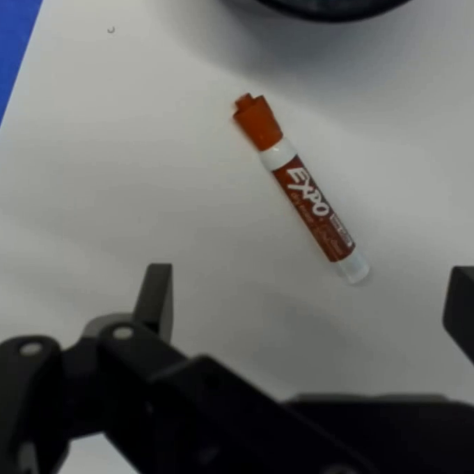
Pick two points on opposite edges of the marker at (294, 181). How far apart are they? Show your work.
Actual span ≈ 12.6 cm
Edges: (242, 97), (358, 282)
Span in the image = √((358 - 242)² + (282 - 97)²) = 218 px
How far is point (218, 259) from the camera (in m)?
0.293
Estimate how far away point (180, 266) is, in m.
0.294
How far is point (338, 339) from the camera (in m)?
0.313
